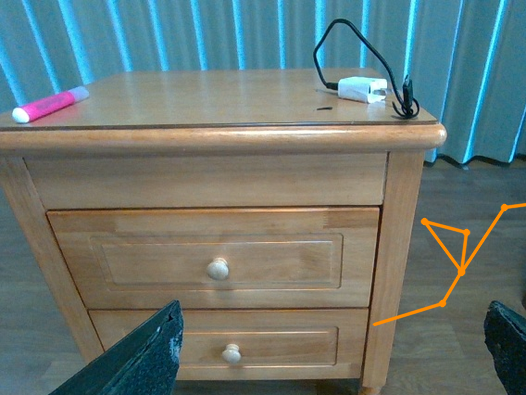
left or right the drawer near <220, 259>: Left
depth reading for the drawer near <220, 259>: 435 millimetres
